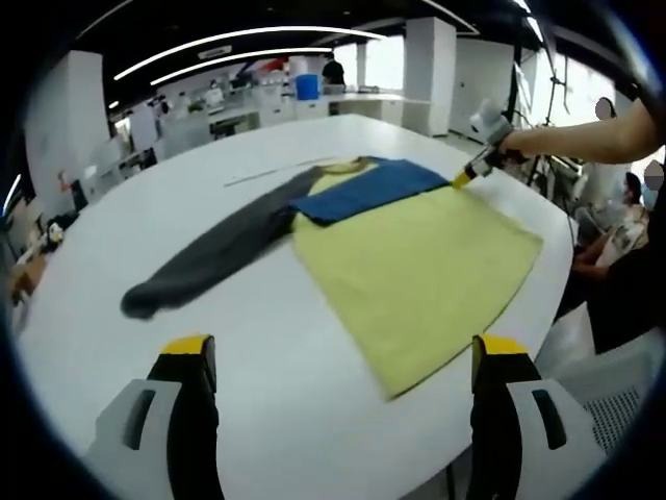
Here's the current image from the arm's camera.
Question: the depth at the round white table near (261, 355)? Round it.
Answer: 0.17 m

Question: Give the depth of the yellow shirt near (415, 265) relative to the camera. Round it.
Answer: 0.25 m

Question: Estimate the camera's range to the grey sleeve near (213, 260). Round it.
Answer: 0.26 m

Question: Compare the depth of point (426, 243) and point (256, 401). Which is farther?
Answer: point (426, 243)

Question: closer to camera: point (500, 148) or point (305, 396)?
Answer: point (305, 396)

